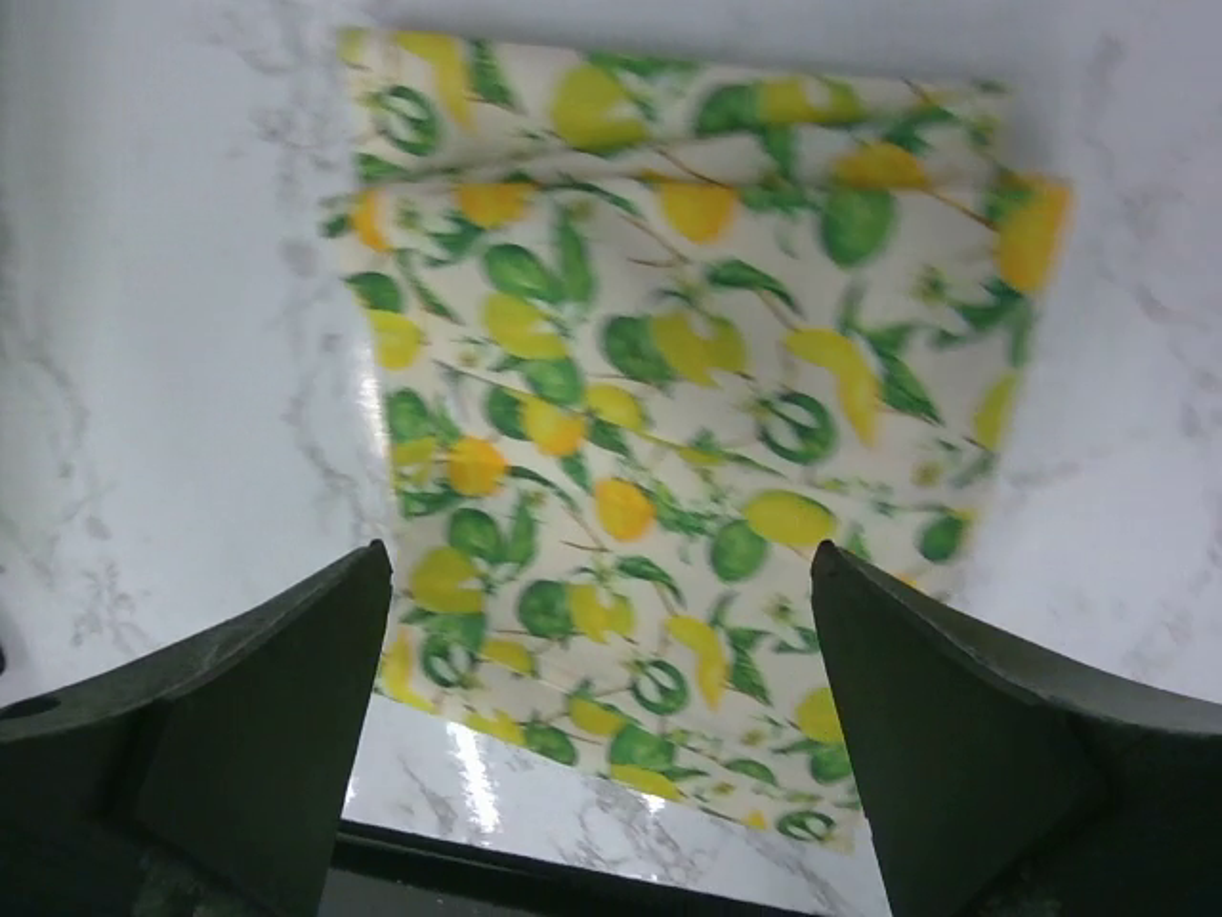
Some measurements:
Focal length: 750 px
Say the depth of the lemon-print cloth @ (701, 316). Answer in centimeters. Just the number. 18.7
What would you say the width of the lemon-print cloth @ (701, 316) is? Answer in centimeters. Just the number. 18.7
